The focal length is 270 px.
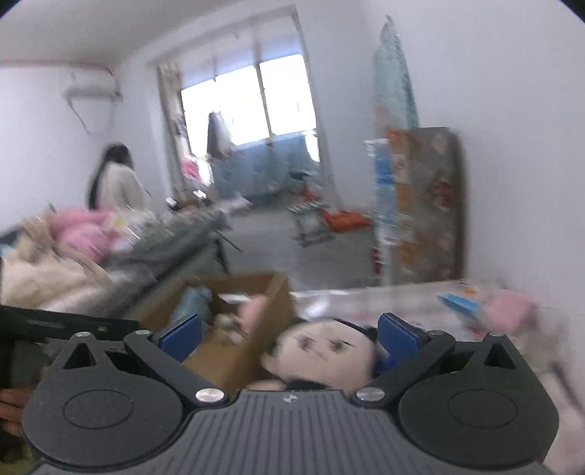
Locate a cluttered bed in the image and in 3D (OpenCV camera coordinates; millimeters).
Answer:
(71,248), at (-895, 33, 858)

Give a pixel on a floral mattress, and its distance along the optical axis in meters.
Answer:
[425, 204], 0.714 meters

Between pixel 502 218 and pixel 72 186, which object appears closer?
pixel 502 218

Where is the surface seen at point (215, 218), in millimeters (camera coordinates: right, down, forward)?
(-411, -104, 1433)

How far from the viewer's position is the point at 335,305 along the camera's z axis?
0.590m

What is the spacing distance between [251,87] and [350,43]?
192.2cm

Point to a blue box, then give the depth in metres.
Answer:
(458, 302), 0.347 metres

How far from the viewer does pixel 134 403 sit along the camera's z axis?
0.149ft

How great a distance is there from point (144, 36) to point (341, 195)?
9.686 ft

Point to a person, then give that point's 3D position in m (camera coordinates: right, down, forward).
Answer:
[119, 182], at (-0.898, -0.297, 1.221)

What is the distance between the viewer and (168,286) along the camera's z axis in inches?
45.60

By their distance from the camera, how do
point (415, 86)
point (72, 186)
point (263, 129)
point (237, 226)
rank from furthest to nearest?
1. point (263, 129)
2. point (237, 226)
3. point (72, 186)
4. point (415, 86)

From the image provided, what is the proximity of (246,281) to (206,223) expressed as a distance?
2.780ft

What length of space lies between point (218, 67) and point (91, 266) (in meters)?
3.670

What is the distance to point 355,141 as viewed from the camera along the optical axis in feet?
7.841

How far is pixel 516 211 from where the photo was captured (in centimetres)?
41.9

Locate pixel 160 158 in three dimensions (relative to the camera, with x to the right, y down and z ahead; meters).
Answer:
(-1.597, -0.980, 3.001)

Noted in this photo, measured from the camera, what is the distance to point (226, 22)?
229.2 cm

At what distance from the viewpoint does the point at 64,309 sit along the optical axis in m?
0.575

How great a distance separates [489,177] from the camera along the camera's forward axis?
52.3 centimetres

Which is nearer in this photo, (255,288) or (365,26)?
(255,288)
